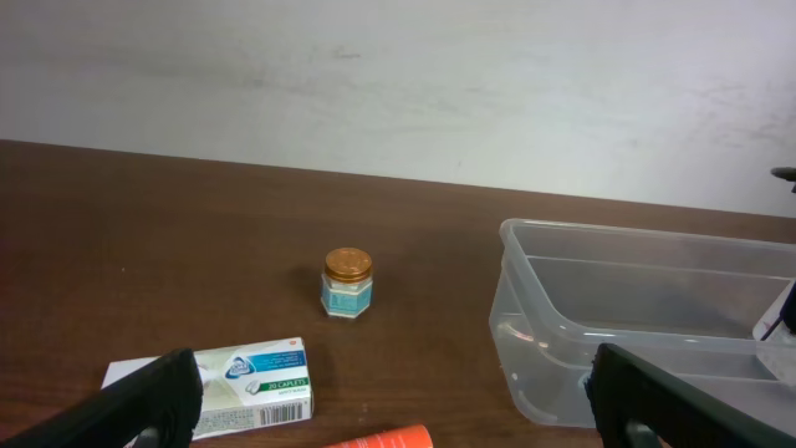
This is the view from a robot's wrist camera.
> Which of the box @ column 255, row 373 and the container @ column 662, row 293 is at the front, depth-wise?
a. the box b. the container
a
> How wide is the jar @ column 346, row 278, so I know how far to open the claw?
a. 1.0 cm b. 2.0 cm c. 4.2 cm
c
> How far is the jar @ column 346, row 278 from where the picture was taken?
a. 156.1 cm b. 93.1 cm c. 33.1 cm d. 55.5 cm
c
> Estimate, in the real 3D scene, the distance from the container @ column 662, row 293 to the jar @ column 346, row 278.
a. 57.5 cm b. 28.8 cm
b
